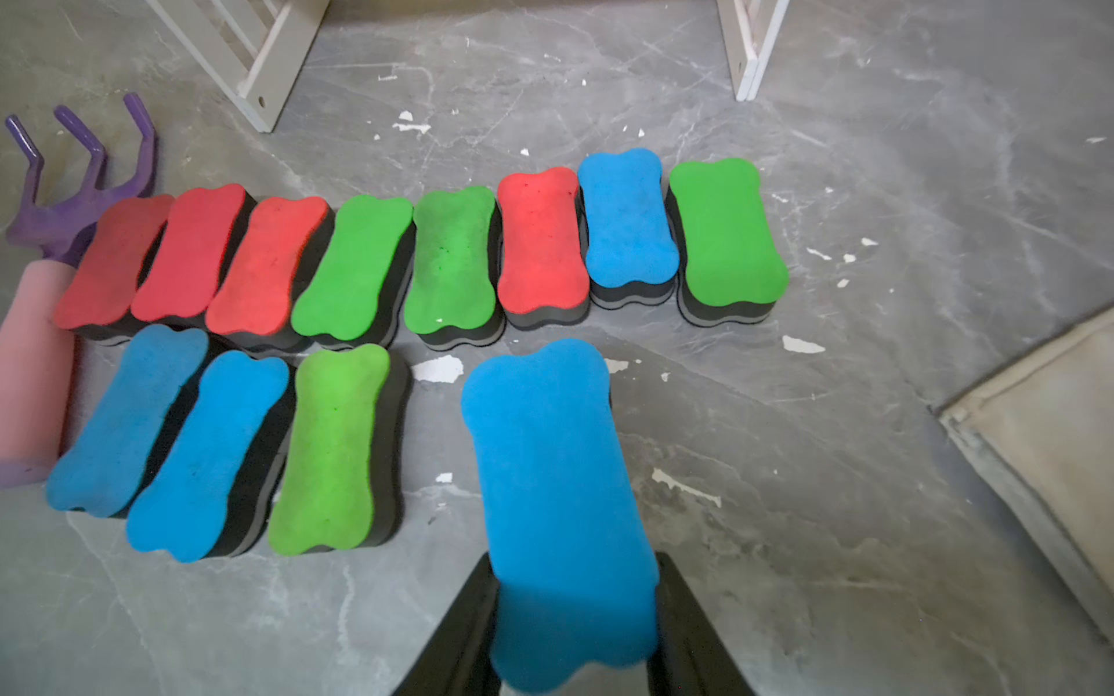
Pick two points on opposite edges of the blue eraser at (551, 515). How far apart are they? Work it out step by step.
True span ~ 3.3 cm
Opposite edges: (485, 523), (636, 506)
Span in the image = sqrt((636 - 485)**2 + (523 - 506)**2) = 152 px
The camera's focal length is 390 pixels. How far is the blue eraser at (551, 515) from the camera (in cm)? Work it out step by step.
Depth = focal length * true span / span in the image = 390 * 3.3 / 152 = 8.5 cm
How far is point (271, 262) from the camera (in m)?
0.171
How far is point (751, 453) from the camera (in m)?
0.151
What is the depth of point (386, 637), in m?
0.136
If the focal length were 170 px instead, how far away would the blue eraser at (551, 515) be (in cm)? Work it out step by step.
Depth = focal length * true span / span in the image = 170 * 3.3 / 152 = 3.7 cm
